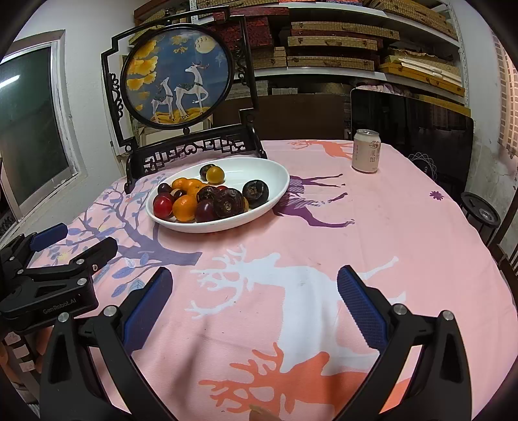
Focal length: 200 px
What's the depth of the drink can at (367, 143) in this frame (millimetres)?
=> 356
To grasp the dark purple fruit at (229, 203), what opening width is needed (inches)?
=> 1.5
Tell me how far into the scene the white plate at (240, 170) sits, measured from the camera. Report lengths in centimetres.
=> 42.6
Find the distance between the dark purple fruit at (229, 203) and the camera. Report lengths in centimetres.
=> 24.5
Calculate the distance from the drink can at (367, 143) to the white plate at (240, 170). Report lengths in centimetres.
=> 28.5
